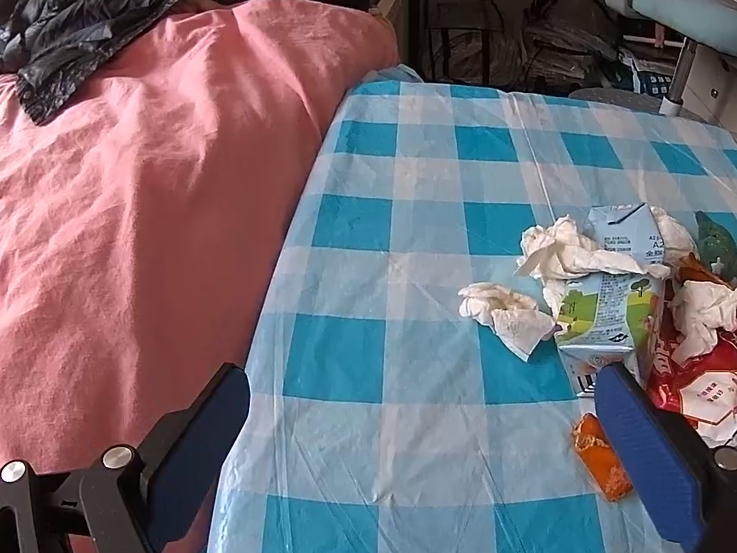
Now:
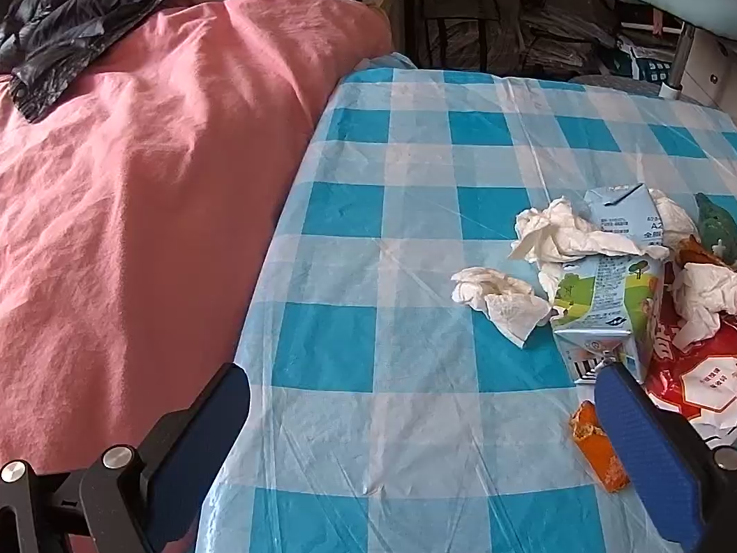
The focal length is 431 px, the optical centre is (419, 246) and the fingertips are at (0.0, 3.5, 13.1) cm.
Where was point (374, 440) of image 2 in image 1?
[384, 450]
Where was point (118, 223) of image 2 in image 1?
[130, 231]
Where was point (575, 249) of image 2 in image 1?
[579, 267]
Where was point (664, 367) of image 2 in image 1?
[663, 381]
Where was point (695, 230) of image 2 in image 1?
[695, 248]
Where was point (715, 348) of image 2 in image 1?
[712, 362]
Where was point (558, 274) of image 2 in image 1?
[562, 290]
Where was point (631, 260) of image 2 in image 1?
[633, 278]
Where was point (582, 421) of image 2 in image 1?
[584, 433]
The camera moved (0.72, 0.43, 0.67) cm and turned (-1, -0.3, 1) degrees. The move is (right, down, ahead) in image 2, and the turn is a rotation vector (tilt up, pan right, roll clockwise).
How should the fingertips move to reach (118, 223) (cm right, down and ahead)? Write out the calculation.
Match in image 1: (130, 231)
Lens distortion: too large to triangulate
Depth ≈ 22.7 cm
Right of the camera ≈ -19.3 cm
Down from the camera ≈ -1.5 cm
From the fingertips = (right, down, depth) - fingertips = (-19.3, -1.5, 22.7) - (0.0, 3.5, 13.1) = (-19.3, -5.0, 9.6) cm
Would the fingertips close on that exact spot? no
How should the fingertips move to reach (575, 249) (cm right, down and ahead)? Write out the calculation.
Match in image 1: (579, 267)
Lens distortion: small
Without the rotation = (579, 267) rotated by (1, 0.3, -1) degrees = (582, 257)
Shift in y = 257 - 249 = 8 px, too small to triangulate
Depth ≈ 23.5 cm
Right of the camera ≈ 8.9 cm
Down from the camera ≈ 0.2 cm
From the fingertips = (right, down, depth) - fingertips = (8.9, 0.2, 23.5) - (0.0, 3.5, 13.1) = (8.9, -3.3, 10.4) cm
Would the fingertips close on that exact spot? no
